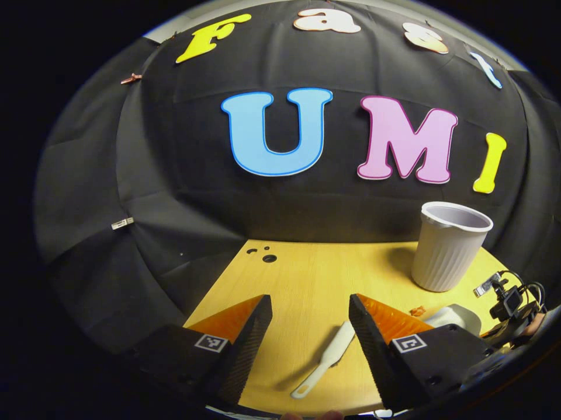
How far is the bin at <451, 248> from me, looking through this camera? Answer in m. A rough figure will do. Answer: 0.27 metres
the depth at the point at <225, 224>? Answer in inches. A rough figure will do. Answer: 25 inches
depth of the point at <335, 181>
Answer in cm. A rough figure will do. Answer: 51 centimetres
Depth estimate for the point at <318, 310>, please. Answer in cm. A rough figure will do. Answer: 38 centimetres
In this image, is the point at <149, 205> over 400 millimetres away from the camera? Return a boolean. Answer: True
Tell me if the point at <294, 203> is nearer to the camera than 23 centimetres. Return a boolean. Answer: False
